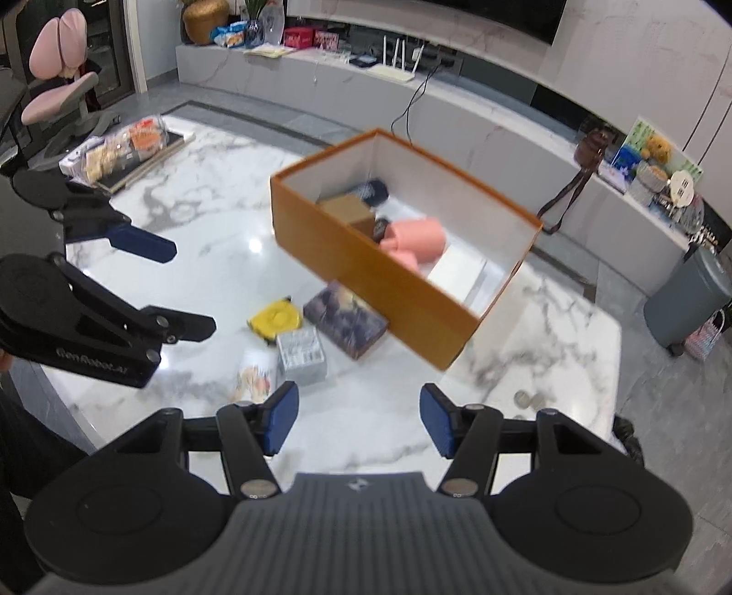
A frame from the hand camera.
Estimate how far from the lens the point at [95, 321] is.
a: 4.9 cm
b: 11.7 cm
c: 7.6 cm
b
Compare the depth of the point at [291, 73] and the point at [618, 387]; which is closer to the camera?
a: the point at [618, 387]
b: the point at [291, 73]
a
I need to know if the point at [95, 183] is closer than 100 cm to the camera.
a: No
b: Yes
b
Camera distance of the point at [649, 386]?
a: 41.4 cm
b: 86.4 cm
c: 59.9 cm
b
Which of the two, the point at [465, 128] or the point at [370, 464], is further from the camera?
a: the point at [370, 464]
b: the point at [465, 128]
b
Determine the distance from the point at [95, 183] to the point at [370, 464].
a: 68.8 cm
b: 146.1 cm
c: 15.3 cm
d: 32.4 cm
a
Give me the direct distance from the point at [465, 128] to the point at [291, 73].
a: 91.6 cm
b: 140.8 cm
a
